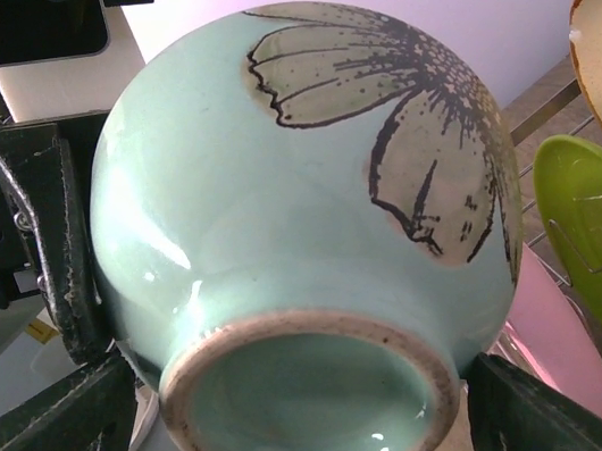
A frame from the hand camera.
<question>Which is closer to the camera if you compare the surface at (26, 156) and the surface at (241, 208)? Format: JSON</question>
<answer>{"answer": "surface at (241, 208)"}</answer>
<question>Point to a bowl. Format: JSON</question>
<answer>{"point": [308, 222]}</answer>
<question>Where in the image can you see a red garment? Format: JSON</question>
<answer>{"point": null}</answer>
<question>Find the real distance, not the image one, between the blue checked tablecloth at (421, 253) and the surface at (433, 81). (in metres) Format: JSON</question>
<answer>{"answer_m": null}</answer>
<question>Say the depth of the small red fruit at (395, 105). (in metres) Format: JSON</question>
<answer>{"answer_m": null}</answer>
